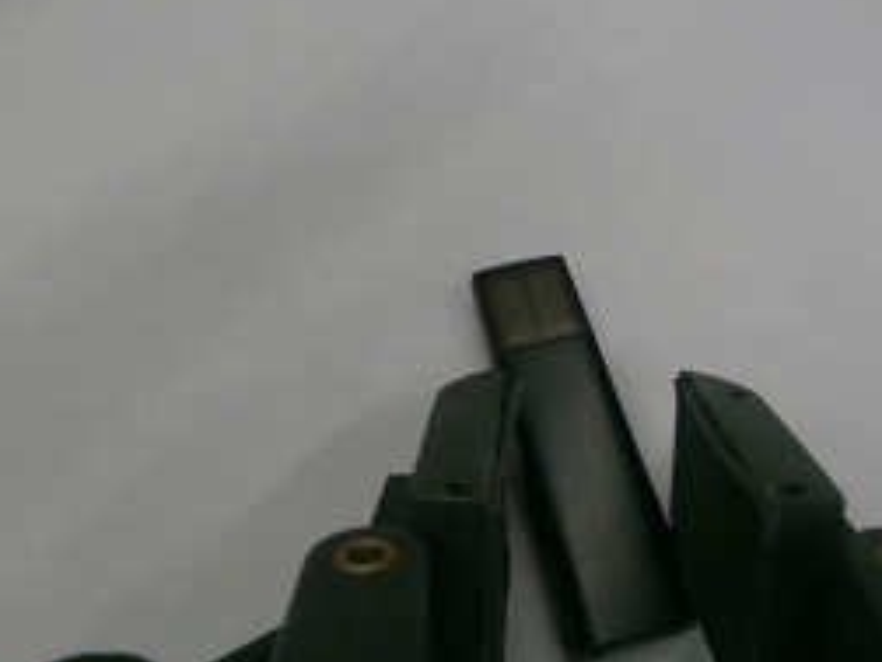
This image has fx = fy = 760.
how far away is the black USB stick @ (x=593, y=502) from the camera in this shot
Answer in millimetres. 93 millimetres or so.
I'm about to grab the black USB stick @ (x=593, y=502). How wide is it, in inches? Best guess: 0.6 inches.
